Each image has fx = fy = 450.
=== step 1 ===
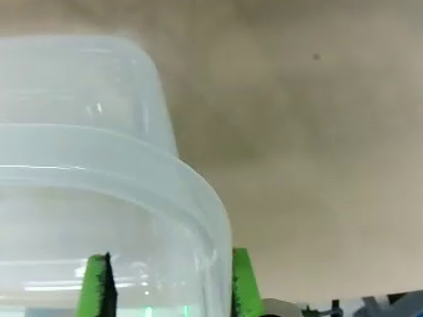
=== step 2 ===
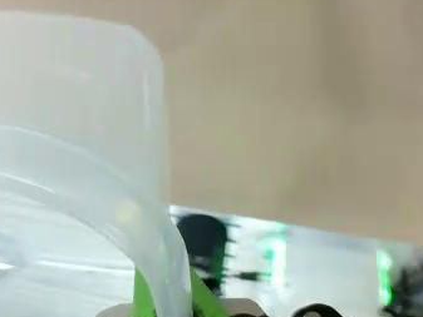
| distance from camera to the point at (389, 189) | 0.37 m |
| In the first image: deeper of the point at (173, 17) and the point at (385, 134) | the point at (385, 134) |
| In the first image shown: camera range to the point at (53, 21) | 0.16 m |
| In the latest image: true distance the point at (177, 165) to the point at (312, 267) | 0.25 m |
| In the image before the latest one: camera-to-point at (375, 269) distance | 0.28 m |
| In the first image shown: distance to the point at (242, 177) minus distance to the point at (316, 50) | 0.04 m |
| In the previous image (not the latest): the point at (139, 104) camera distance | 0.18 m |
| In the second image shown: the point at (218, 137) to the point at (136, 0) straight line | 0.12 m |
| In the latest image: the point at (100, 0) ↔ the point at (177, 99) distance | 0.09 m |
